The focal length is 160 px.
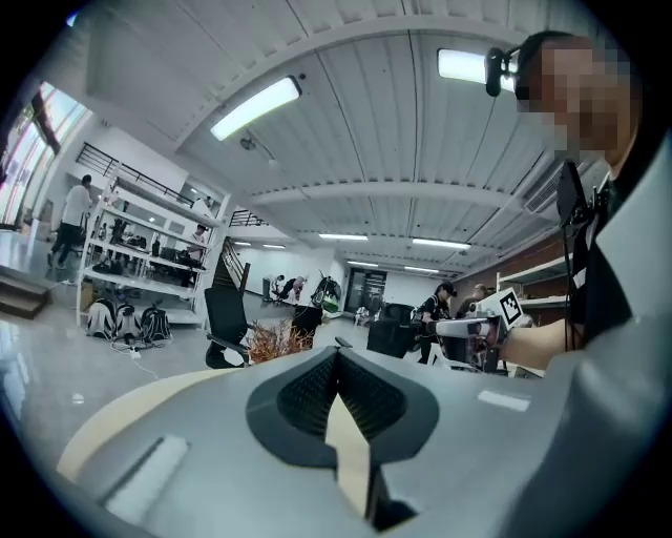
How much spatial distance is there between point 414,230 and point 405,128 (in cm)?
251.0

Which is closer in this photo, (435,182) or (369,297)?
(435,182)

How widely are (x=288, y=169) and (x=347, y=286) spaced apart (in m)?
3.56

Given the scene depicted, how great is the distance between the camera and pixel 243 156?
2007 mm

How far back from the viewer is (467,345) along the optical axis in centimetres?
23.7

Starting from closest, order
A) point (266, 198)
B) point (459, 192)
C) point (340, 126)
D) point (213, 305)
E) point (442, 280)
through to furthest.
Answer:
point (213, 305) < point (340, 126) < point (459, 192) < point (266, 198) < point (442, 280)

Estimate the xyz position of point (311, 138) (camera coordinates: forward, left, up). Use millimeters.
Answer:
(1628, 303, 1616)

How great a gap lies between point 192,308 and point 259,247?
3366 millimetres

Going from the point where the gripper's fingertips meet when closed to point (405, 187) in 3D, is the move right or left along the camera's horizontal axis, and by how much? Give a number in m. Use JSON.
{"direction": "right", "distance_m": 0.996}

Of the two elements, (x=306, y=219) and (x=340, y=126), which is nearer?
(x=340, y=126)

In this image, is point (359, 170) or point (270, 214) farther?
point (270, 214)

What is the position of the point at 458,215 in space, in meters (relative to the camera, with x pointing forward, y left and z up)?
(2.398, -2.235, 0.961)

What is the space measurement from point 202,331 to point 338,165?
3.42m

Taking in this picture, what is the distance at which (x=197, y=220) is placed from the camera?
2.23 metres

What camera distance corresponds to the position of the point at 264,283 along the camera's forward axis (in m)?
5.16

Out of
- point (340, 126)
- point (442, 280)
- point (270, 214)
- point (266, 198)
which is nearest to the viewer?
point (340, 126)

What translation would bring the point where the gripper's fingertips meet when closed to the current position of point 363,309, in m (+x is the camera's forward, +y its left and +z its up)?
(4.541, -0.834, -1.183)

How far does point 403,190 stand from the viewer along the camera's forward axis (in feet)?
6.68

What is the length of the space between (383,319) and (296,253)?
415.8cm

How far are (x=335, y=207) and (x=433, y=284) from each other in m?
3.61

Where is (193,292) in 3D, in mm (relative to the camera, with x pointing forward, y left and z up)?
(2229, 2502, -426)

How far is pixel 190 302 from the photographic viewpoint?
2481mm

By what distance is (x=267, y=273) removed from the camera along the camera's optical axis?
201.55 inches

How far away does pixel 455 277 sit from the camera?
452.8 centimetres

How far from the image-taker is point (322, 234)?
12.388 feet

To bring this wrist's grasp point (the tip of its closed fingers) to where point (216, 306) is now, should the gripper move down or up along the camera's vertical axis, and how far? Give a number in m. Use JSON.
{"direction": "down", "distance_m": 0.245}

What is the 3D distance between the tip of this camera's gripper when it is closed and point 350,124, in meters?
2.05
